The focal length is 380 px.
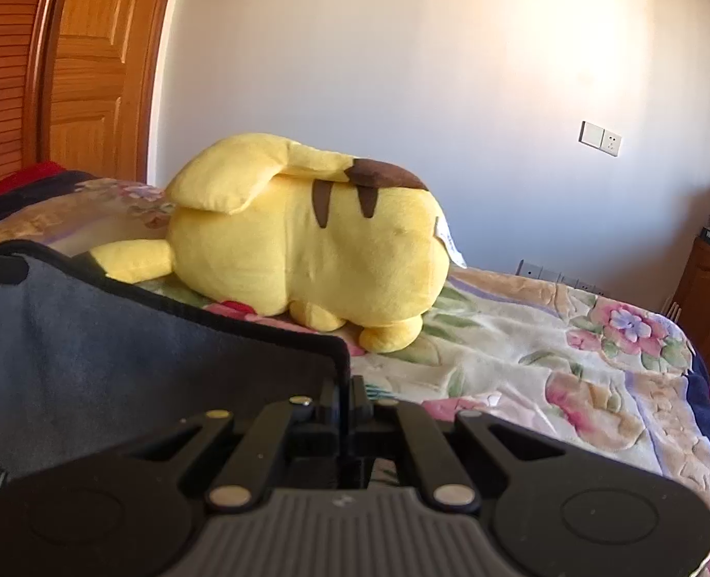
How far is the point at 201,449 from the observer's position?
6.8 cm

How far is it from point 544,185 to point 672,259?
0.658 m

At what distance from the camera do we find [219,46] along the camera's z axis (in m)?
1.308

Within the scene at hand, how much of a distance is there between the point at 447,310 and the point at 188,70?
1561mm

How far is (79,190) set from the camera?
65.1 centimetres

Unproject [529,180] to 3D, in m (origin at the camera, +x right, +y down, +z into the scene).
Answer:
(0.634, -0.391, 1.244)

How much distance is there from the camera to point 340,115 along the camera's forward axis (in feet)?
4.371

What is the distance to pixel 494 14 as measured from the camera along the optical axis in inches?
40.82

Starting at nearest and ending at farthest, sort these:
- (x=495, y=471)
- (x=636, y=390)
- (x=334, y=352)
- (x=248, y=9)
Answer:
(x=495, y=471) < (x=334, y=352) < (x=636, y=390) < (x=248, y=9)

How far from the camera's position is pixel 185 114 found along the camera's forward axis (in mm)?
1469

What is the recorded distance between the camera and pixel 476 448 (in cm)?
7.2

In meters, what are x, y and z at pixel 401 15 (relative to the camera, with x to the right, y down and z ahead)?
(0.175, -0.993, 1.123)

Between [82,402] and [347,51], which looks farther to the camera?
[347,51]

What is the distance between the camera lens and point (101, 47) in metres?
1.024

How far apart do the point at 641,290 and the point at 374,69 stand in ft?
4.464

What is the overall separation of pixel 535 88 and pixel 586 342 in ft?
3.292

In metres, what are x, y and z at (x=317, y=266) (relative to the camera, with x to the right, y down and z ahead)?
(-0.043, -0.026, 0.442)

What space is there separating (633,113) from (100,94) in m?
2.062

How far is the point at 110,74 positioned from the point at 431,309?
1549 mm

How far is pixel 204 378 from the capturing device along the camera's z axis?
0.159 meters

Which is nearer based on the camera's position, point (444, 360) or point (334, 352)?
point (334, 352)

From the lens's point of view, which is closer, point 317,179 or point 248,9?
point 317,179

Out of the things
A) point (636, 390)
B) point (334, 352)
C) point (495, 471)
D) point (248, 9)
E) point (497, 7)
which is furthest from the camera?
point (248, 9)
